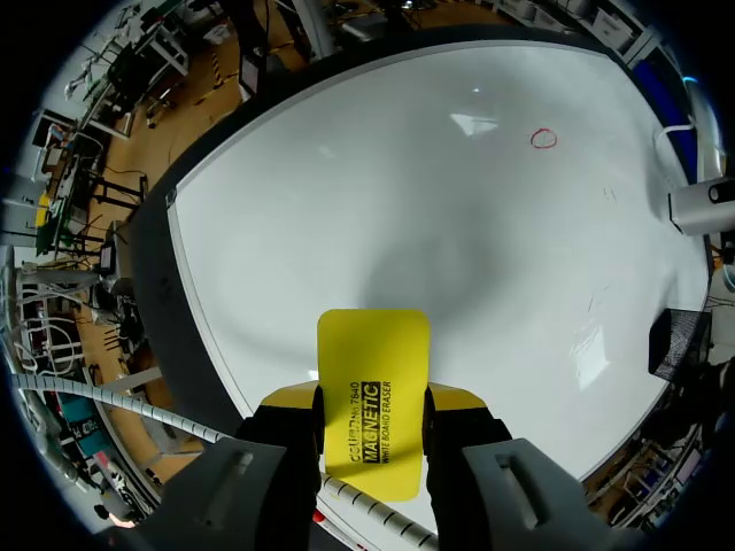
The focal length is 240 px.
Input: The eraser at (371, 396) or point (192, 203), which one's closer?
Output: It's the eraser at (371, 396).
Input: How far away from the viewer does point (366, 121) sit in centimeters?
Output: Somewhere near 17.8 cm.
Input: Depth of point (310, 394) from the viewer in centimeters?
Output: It's about 8.5 cm away.
